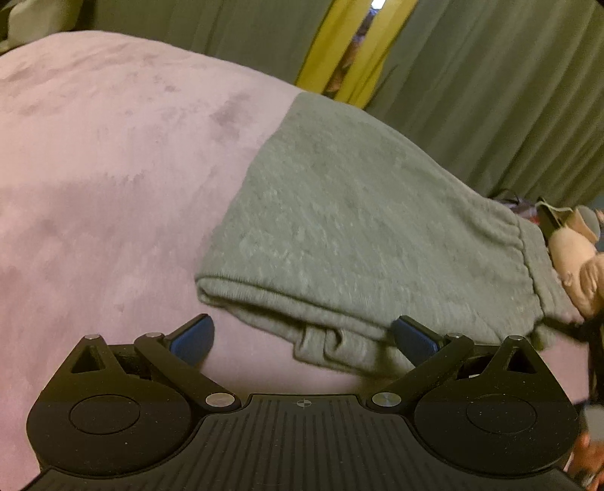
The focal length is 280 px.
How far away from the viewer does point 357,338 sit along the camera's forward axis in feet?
0.517

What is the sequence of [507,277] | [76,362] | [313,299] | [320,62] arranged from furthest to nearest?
[320,62] → [507,277] → [313,299] → [76,362]

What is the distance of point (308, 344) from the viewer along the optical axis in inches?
6.44

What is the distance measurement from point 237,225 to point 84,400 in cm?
13.3

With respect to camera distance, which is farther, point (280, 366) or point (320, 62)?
point (320, 62)

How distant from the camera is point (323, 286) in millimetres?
155

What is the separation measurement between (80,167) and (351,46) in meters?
1.104

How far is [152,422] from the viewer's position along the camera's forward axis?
0.048m

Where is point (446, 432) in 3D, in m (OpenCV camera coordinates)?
(0.031, 0.039, 0.046)

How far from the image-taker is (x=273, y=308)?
15.2 cm

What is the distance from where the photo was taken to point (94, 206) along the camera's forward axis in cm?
16.1

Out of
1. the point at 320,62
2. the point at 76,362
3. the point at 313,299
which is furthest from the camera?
the point at 320,62

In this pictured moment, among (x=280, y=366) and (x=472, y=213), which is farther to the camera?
(x=472, y=213)

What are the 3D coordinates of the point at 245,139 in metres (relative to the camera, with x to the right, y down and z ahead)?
(-0.061, -0.116, 0.270)

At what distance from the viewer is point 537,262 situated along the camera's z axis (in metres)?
0.246

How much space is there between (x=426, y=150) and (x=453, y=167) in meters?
0.169

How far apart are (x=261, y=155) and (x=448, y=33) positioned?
1.138 m

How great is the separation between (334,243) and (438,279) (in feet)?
0.304

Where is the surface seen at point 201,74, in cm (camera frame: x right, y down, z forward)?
(-15.4, -26.4, 33.6)

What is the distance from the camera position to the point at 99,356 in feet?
0.228

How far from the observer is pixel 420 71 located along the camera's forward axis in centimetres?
91.5

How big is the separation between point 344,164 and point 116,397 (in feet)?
0.759

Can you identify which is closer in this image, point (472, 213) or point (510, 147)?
point (472, 213)
